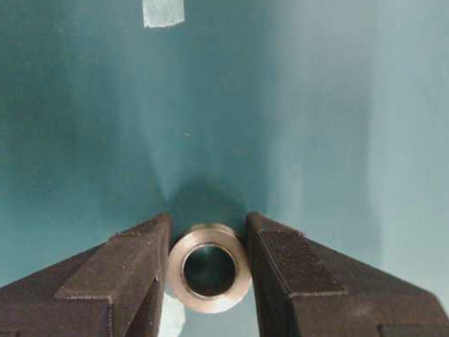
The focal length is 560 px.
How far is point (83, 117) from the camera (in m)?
0.149
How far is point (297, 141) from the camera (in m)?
0.153
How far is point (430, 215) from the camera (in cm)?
15.8
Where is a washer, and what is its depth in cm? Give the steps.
Location: (220, 236)
Opposite edges: (187, 233), (229, 308)
Size in the image = √((229 - 187)² + (308 - 233)²) = 86 px
Real size ≈ 2.4 cm
Depth = focal length × real size / size in the image = 560 × 2.4 / 86 = 15.6 cm
